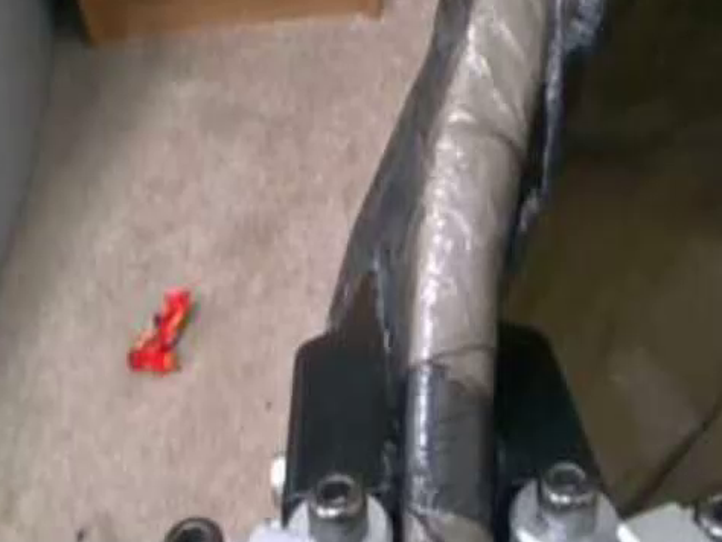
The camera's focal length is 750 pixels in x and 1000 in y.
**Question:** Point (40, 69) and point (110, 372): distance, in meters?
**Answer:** Just about 0.324 m.

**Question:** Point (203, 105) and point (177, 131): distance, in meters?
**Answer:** Just about 0.043 m.

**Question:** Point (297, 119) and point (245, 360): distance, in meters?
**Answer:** Just about 0.264 m.

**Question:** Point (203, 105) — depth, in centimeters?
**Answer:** Roughly 86.4 cm from the viewpoint.

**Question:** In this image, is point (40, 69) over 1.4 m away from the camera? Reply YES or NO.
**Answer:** NO.

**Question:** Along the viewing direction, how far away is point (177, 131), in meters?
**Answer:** Estimated at 0.838 m.

